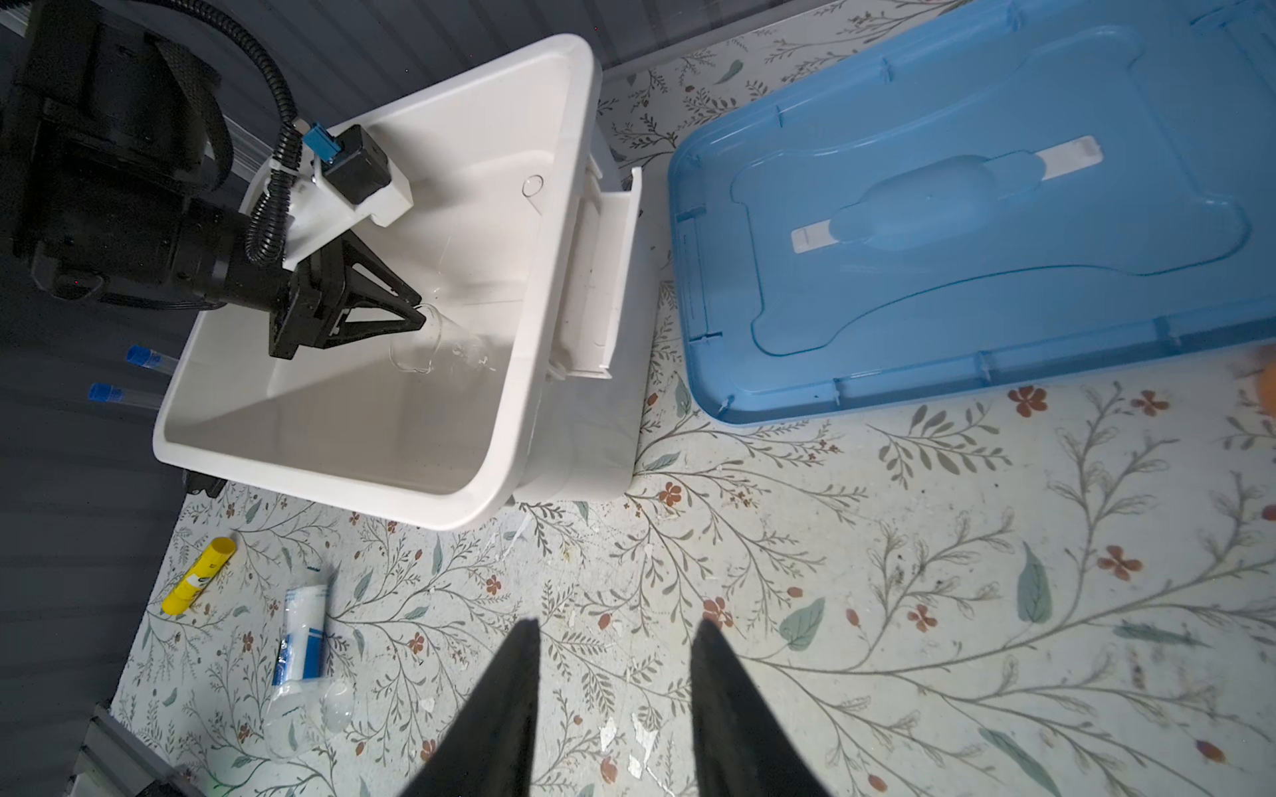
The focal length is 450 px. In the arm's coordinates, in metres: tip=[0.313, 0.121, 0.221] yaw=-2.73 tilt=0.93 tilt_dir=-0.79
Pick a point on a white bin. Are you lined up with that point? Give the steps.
White bin: at (339, 430)
Spot straight below the gripper: (762, 601)
Error right in the image ≈ -0.351 m
Error up in the image ≈ 0.133 m
Image right, in the arm's axes = (cos(yaw), sin(yaw)) = (cos(-2.73), sin(-2.73)) = (-0.916, -0.400)
Image up, in the arm's axes = (-sin(yaw), cos(yaw)) = (0.400, -0.916)
Move = error right * image right + error up * image up = -0.351 * (-0.916, -0.400) + 0.133 * (0.400, -0.916) = (0.375, 0.019) m
Target = tip + move = (0.313, 0.121) + (0.375, 0.019) = (0.688, 0.140) m
Distance to move = sqrt(0.375^2 + 0.019^2) = 0.375 m
Lined up (within 0.02 m)? 0.375 >= 0.02, so no
